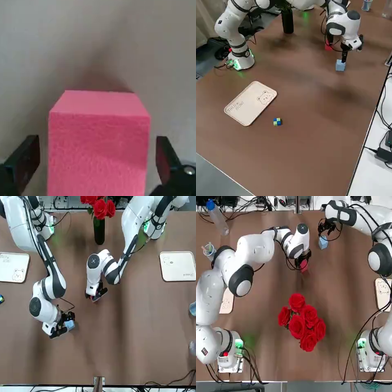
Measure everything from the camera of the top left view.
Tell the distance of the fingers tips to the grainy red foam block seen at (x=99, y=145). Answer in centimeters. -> I'd put it at 4.3 centimeters.
